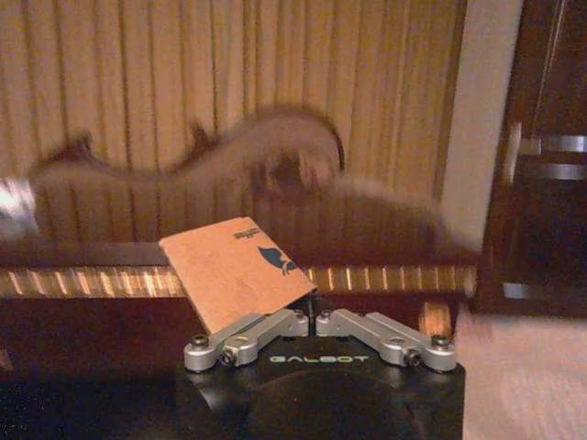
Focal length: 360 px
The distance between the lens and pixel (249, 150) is 1.95 m.
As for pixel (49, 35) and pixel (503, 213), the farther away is pixel (49, 35).
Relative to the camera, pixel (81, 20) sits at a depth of 2.17 m.
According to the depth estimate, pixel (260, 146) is 1.95 m from the camera.
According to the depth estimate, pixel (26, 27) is 2.15 m from the camera.
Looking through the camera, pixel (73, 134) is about 2.32 m away.
